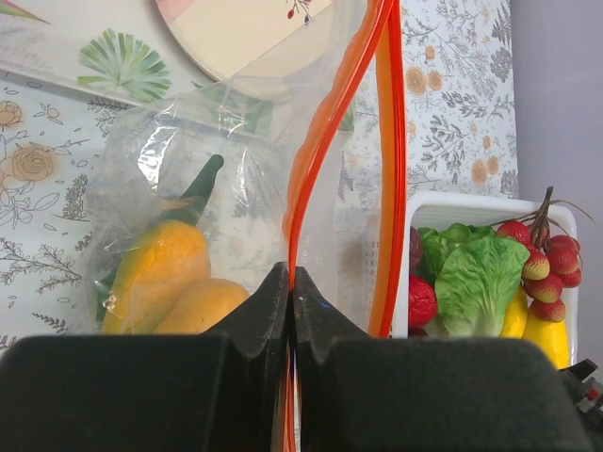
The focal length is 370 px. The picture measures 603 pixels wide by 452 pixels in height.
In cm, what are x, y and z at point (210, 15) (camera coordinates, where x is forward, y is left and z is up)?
(33.9, 7.7, 19.8)

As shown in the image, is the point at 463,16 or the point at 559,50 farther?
the point at 559,50

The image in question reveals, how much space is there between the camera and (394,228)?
0.15 meters

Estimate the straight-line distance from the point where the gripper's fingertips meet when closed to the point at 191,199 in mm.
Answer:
218

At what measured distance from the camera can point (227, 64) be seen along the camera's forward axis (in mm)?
348

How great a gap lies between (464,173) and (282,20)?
13.70 inches

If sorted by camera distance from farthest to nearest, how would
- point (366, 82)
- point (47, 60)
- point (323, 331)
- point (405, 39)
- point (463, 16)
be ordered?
point (463, 16) > point (405, 39) > point (366, 82) > point (47, 60) > point (323, 331)

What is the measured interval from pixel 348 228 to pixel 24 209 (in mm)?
315

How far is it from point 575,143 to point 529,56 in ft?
0.58

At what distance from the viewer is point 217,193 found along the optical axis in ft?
1.17

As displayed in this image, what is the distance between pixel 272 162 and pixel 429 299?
228 mm

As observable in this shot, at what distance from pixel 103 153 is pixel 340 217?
0.26 m

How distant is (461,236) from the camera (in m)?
0.44

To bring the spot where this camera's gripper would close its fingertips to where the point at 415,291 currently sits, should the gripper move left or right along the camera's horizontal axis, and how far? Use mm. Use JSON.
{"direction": "right", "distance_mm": 136}

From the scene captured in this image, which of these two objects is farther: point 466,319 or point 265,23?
point 466,319

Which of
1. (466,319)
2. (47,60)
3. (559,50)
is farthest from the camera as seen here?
(559,50)

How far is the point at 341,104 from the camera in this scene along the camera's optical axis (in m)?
0.13

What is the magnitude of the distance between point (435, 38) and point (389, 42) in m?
0.47

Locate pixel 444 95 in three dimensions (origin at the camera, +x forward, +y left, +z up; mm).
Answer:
(532, -218, 194)

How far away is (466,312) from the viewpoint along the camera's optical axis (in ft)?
1.39

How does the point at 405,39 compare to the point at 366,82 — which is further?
the point at 405,39

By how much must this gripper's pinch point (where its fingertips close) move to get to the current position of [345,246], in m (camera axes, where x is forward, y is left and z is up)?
(0.287, -0.062, -0.002)

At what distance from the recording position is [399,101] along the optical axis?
5.47 inches

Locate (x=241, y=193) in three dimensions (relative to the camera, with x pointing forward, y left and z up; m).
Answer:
(0.371, 0.053, 0.036)

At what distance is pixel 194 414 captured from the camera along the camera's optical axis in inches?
1.14

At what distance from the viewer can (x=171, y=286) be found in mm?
248

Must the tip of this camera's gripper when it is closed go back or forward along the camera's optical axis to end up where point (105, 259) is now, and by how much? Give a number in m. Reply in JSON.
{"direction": "forward", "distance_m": 0.154}
